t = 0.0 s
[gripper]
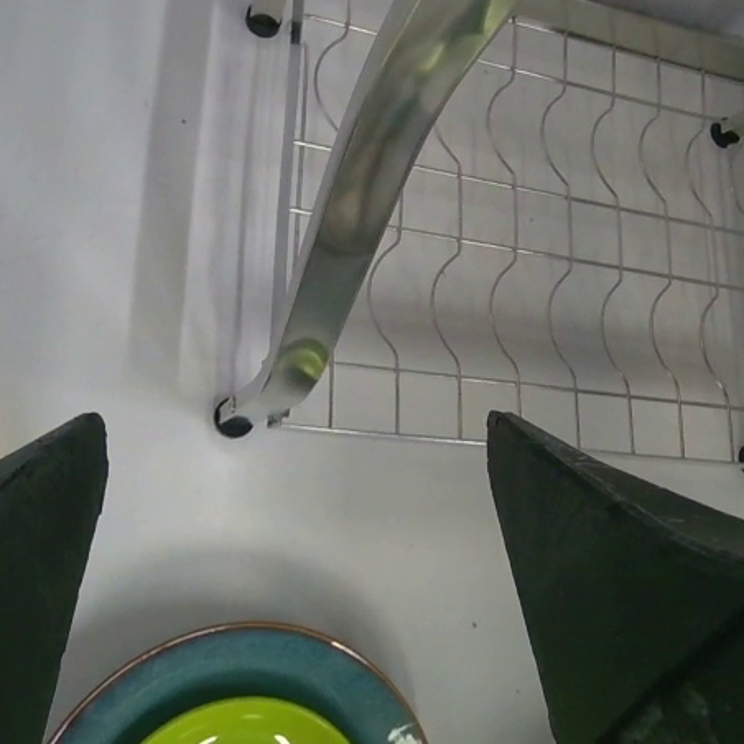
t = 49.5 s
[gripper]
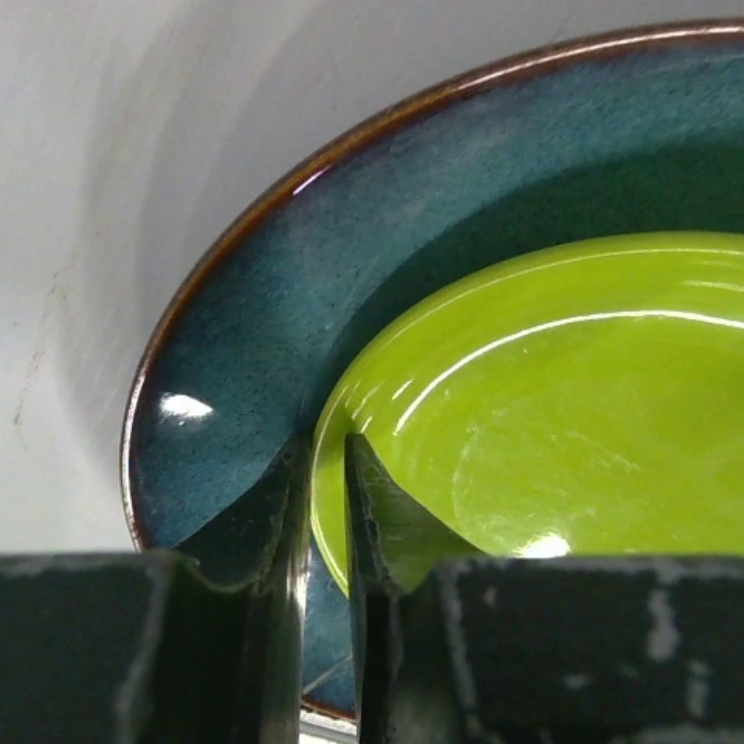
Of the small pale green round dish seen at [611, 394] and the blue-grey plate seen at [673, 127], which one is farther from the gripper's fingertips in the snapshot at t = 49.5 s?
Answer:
blue-grey plate
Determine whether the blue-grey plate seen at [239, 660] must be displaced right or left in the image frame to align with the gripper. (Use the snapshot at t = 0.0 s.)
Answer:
right
